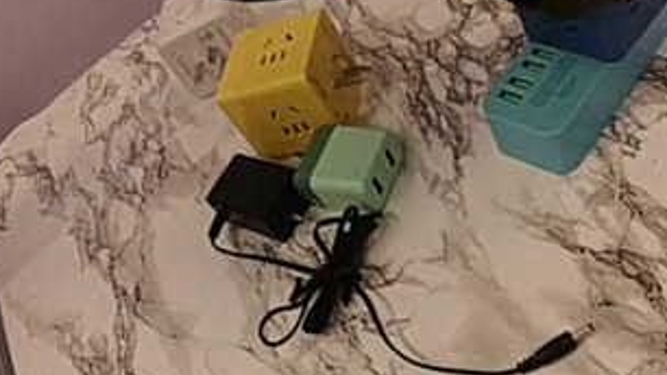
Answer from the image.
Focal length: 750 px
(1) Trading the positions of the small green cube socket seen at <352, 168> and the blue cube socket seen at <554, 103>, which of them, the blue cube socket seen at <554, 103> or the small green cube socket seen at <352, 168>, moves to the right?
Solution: the small green cube socket
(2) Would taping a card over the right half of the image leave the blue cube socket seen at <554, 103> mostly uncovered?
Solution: no
